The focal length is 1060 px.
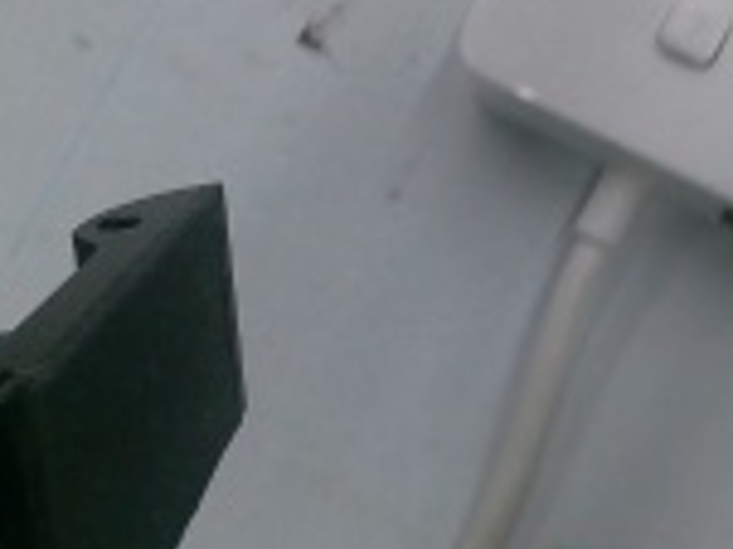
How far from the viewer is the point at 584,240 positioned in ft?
0.706

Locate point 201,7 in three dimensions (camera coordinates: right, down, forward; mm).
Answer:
(-38, -64, 259)

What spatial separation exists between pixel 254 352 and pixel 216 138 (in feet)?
0.168

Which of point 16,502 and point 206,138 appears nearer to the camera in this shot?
point 16,502

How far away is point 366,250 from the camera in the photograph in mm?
241

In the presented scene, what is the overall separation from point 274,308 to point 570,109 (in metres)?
0.084

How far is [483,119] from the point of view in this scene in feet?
0.780

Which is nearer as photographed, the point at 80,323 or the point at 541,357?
the point at 80,323

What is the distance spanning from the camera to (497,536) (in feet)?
0.736

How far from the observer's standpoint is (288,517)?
0.784 ft

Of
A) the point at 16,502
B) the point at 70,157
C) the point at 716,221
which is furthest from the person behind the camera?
the point at 70,157

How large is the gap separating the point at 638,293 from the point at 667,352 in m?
0.014

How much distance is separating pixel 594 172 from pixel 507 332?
0.040m

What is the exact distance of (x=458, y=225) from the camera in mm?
236

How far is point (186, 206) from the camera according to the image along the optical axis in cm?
10.7

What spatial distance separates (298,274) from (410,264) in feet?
0.085

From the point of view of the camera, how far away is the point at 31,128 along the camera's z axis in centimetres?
26.7

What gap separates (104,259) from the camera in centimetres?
9.6

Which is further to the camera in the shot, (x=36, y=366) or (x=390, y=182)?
(x=390, y=182)

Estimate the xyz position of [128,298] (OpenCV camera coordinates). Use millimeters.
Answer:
(-19, 2, 90)

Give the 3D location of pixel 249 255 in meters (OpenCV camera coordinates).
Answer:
(-0.026, -0.005, 0.249)

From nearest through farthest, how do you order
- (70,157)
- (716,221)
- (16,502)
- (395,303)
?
(16,502) < (716,221) < (395,303) < (70,157)

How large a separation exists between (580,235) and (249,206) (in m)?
0.079
